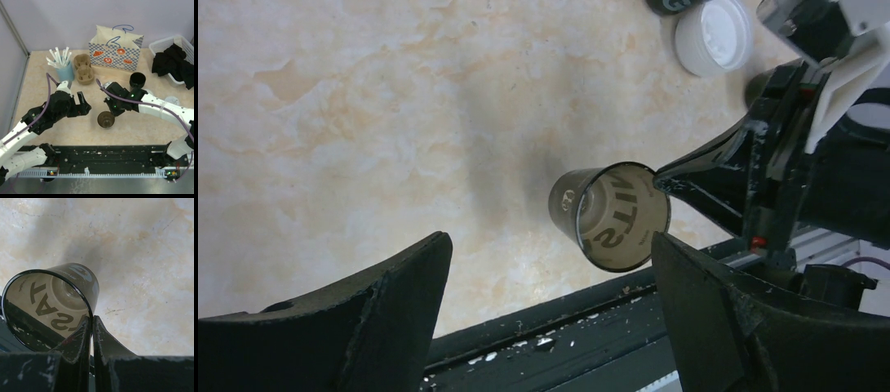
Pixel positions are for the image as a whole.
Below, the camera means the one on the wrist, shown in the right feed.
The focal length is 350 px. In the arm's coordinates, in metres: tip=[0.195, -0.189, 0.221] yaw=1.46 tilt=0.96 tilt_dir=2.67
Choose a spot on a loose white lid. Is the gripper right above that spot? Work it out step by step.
Loose white lid: pixel (712, 37)
Spot straight below the gripper: (450, 216)
Error right in the image ≈ 0.305 m
Error up in the image ≈ 0.217 m
Image right, in the arm's axes = (cos(yaw), sin(yaw)) = (cos(1.46), sin(1.46)) = (0.111, 0.994)
Image up, in the arm's axes = (-sin(yaw), cos(yaw)) = (-0.994, 0.111)
Move = error right * image right + error up * image up = 0.305 * (0.111, 0.994) + 0.217 * (-0.994, 0.111) = (-0.182, 0.327) m
Target = tip + move = (0.195, -0.189) + (-0.182, 0.327) = (0.013, 0.138) m
Length of the move = sqrt((-0.182)^2 + 0.327^2) = 0.374 m
Lined up (within 0.02 m)? 0.374 >= 0.02, so no
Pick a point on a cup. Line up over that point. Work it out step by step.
Cup: pixel (610, 214)
Spot straight below the gripper: (450, 216)
Error right in the image ≈ 0.136 m
Error up in the image ≈ 0.002 m
Image right, in the arm's axes = (cos(yaw), sin(yaw)) = (cos(1.46), sin(1.46)) = (0.111, 0.994)
Image up, in the arm's axes = (-sin(yaw), cos(yaw)) = (-0.994, 0.111)
Move = error right * image right + error up * image up = 0.136 * (0.111, 0.994) + 0.002 * (-0.994, 0.111) = (0.013, 0.135) m
Target = tip + move = (0.195, -0.189) + (0.013, 0.135) = (0.208, -0.054) m
Length of the move = sqrt(0.013^2 + 0.135^2) = 0.136 m
Lined up before moving (within 0.02 m)? 0.136 >= 0.02, so no
